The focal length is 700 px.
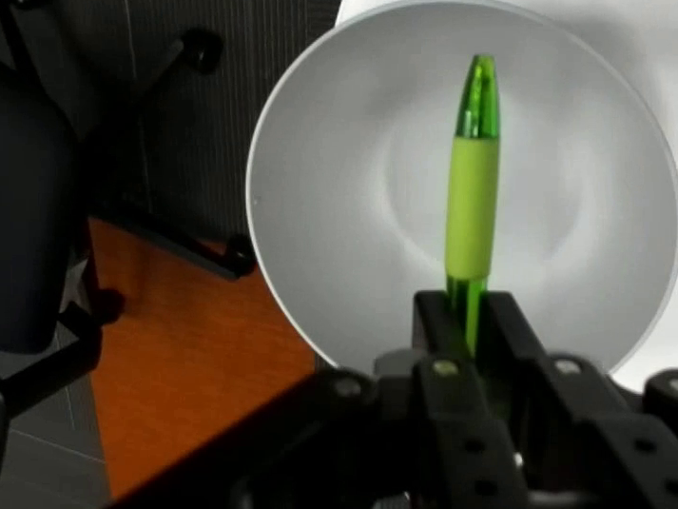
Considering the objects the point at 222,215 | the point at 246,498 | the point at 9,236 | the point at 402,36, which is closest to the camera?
the point at 246,498

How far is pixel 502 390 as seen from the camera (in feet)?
0.473

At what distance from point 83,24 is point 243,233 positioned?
50.7 cm

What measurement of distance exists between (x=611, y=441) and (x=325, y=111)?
0.229 metres

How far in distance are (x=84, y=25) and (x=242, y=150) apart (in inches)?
15.70

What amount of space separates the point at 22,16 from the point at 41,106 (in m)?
0.665

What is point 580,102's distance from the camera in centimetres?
28.3

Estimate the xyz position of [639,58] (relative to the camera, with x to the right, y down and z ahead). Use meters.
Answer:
(0.122, -0.080, 0.286)

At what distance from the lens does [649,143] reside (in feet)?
0.781

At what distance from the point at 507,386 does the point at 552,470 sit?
0.024 meters

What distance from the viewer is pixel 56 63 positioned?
141.5 cm

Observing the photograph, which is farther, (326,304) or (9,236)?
(9,236)

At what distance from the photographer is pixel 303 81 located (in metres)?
0.281

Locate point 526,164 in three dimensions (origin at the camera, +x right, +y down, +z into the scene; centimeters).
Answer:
(8.5, -4.1, 31.7)

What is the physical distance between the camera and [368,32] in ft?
0.866

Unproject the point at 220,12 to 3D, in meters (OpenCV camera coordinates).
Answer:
(-0.208, -0.423, 1.225)

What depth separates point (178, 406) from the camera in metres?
1.625

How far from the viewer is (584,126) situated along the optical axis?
291 mm

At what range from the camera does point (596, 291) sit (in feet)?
0.977

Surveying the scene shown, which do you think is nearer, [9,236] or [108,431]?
[9,236]

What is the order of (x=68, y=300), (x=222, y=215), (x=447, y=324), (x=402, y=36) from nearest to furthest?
(x=447, y=324)
(x=402, y=36)
(x=68, y=300)
(x=222, y=215)

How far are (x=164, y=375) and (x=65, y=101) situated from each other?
63.8 centimetres

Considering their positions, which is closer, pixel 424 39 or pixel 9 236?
pixel 424 39
